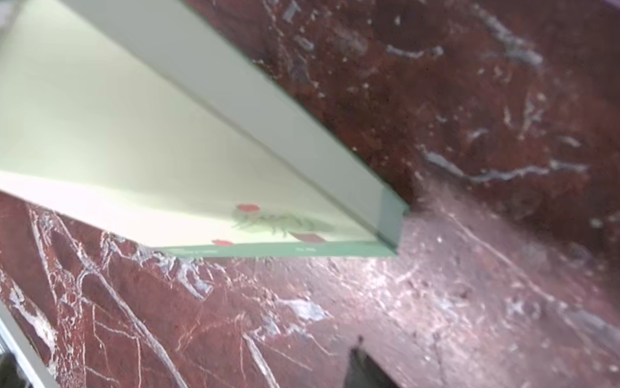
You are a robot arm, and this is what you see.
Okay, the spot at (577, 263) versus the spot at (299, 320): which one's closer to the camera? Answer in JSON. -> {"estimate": "spot at (577, 263)"}
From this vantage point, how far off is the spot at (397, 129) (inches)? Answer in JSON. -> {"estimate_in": 6.1}
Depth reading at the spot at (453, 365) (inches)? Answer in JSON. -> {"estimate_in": 6.6}
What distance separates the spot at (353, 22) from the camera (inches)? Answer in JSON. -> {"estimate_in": 5.9}
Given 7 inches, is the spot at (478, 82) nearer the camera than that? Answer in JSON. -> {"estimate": true}
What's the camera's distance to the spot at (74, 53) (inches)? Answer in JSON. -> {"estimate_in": 2.1}
